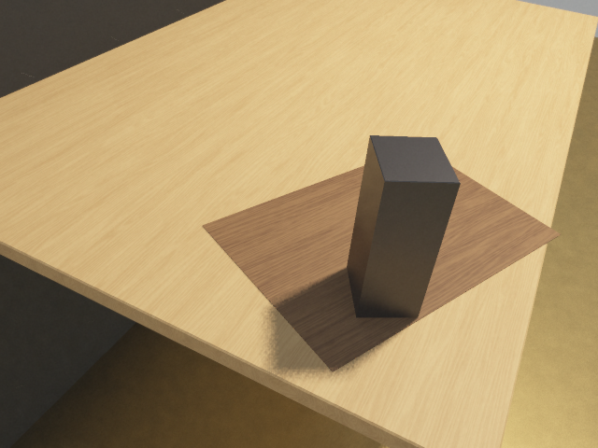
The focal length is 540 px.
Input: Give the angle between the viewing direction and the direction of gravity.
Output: about 51 deg
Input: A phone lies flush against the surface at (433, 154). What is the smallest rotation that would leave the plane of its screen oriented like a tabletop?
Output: about 0 deg
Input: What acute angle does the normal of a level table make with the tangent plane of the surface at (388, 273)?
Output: about 0 deg
